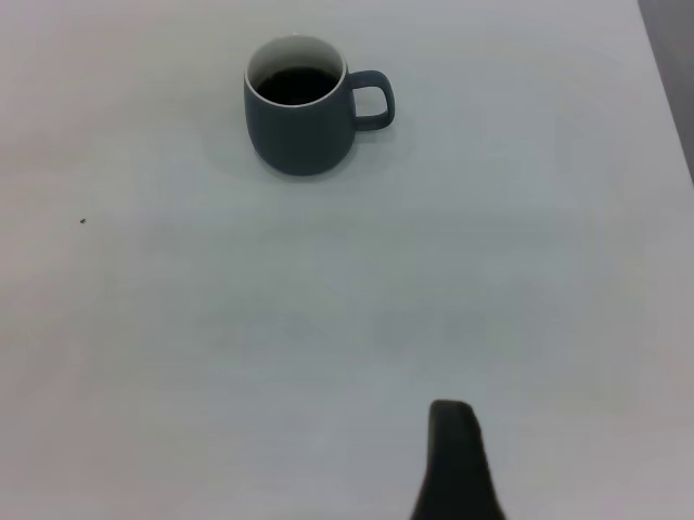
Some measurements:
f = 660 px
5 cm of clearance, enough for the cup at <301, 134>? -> no
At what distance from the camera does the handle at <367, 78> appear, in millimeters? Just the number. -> 551
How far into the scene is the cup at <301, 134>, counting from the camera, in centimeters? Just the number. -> 53.5
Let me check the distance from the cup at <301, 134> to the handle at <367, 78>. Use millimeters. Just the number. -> 75
